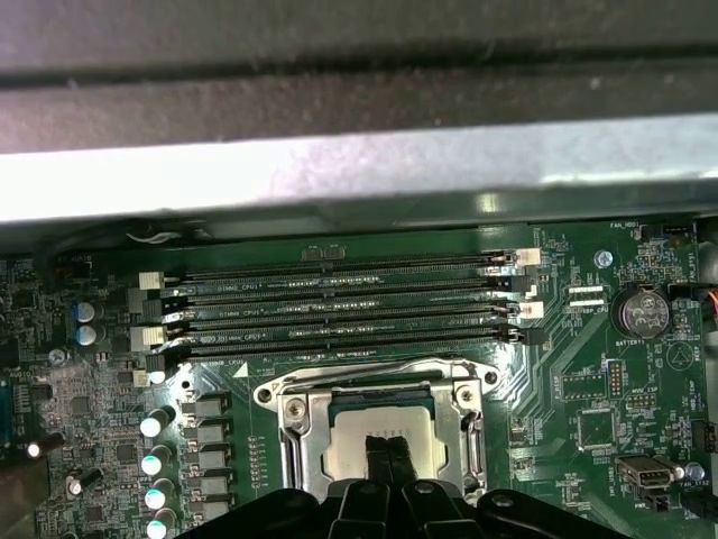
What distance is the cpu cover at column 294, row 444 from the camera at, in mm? 177 millimeters
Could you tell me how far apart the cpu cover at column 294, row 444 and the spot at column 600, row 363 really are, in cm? 13.3 centimeters
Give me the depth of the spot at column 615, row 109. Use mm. 36 millimeters
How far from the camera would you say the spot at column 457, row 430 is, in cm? 17.9 centimeters
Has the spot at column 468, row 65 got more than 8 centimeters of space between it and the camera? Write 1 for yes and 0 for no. 0
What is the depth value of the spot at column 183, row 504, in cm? 18.1 centimeters
